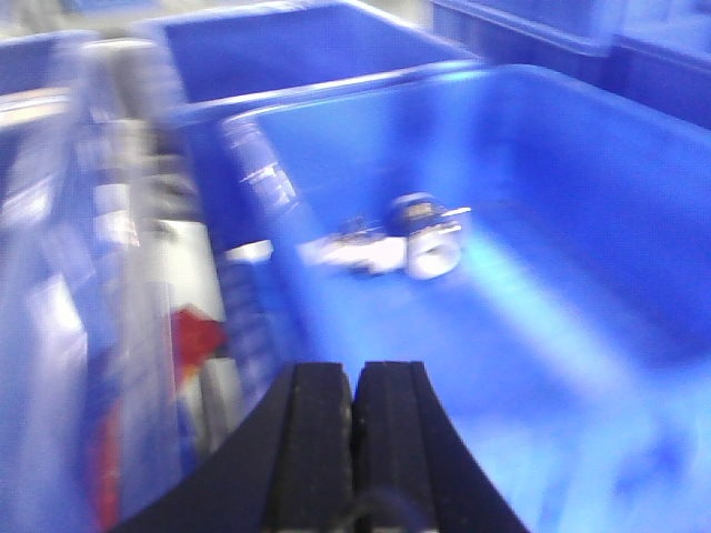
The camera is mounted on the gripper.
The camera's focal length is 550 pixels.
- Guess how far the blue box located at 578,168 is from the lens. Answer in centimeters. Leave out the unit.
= 53.4
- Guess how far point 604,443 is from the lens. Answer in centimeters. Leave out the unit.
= 23.2
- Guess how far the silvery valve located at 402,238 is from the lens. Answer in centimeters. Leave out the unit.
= 54.1
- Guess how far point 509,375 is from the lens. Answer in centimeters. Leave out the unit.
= 43.1
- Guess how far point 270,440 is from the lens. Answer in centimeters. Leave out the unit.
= 8.7
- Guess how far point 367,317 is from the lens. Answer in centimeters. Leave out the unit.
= 49.7
